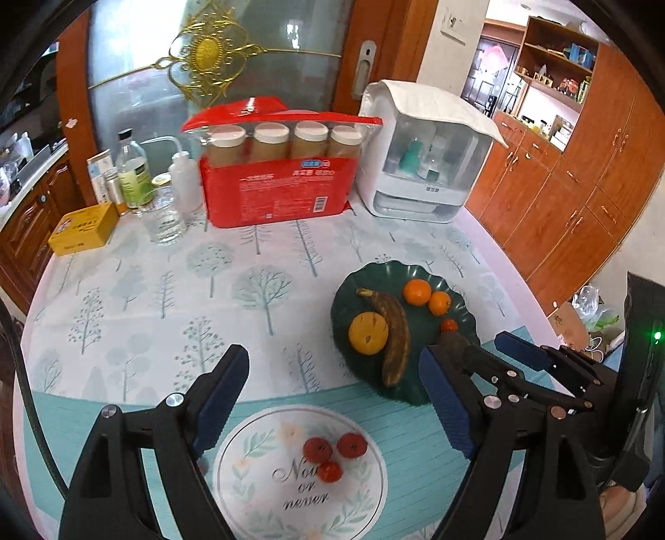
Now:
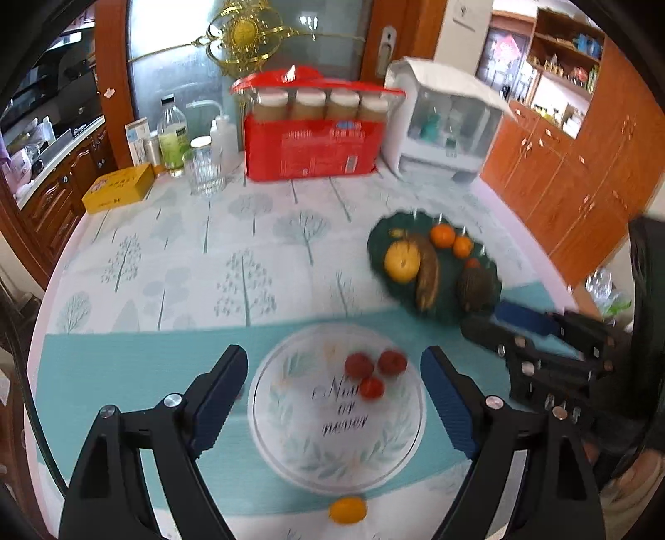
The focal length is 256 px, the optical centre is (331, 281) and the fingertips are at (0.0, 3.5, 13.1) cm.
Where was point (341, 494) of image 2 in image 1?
out of view
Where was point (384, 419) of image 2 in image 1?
[344, 496]
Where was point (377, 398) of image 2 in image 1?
[336, 480]
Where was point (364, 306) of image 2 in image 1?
[326, 383]
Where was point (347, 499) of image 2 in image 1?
out of view
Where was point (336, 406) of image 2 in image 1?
[296, 485]
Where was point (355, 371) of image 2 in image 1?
[314, 455]
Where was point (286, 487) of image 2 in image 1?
out of view
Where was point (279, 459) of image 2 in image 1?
[245, 528]
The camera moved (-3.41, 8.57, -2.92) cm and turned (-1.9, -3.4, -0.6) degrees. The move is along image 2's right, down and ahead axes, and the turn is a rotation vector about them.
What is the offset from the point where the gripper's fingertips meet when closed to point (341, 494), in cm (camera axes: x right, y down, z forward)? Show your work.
Same point in image 1: out of view, so can't triangulate
Depth by eye ≈ 19.9 cm
Right of the camera ≈ 1.1 cm
Down from the camera ≈ 22.3 cm
From the fingertips = (right, down, depth) - fingertips = (1.1, 22.3, 19.9) - (0.0, 3.5, 13.1) = (1.1, 18.8, 6.8) cm
Between the fingers? no
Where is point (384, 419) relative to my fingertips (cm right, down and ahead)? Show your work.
Same point in image 1: (344, 496)
Lens distortion: too large to triangulate
Depth by eye ≈ 25.5 cm
Right of the camera ≈ 6.1 cm
Down from the camera ≈ 15.6 cm
From the fingertips = (right, down, depth) - fingertips = (6.1, 15.6, 25.5) - (0.0, 3.5, 13.1) = (6.1, 12.1, 12.4) cm
Between the fingers? no
